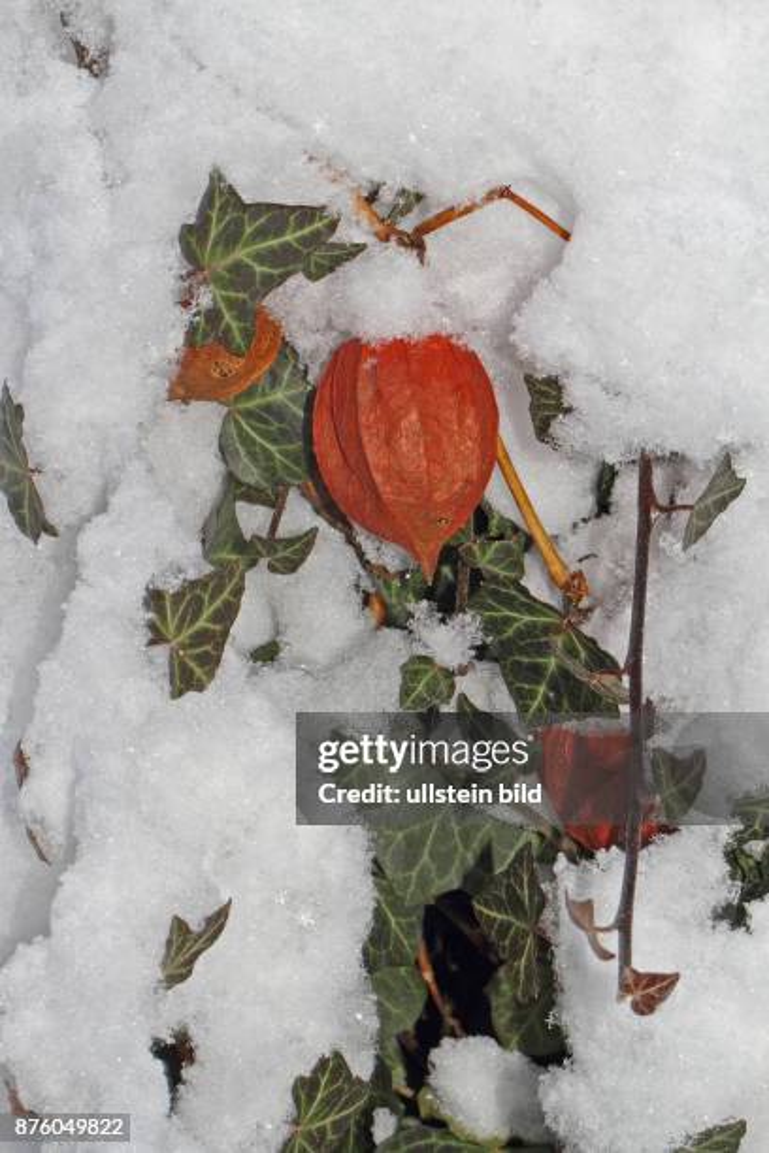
[request] Estimate the plant stem at (634, 716)'s real width, not how big it looks in the image. (Unit: mm) A rough figure will do. Number only.
[reply] 4
[request] Estimate the dried physalis pod at (406, 438)'s real width, not how big it looks in the image. (Unit: mm) A rough figure will do. Number only.
[reply] 42
[request] Estimate the ivy leaf at (245, 257)'s real width, not how big it looks in the image. (Unit: mm) A rough figure will do. Number only.
[reply] 36
[request] What's the distance from my viewpoint to the dried physalis pod at (406, 438) (mm)? A rough figure will do. Number only.
[reply] 434
[request] The plant stem at (634, 716), length end to end (mm)? A rough figure will do. Number only.
[reply] 129
[request] what depth is the ivy leaf at (245, 257) at
(Unit: mm) A rough figure will do. Number only.
[reply] 430
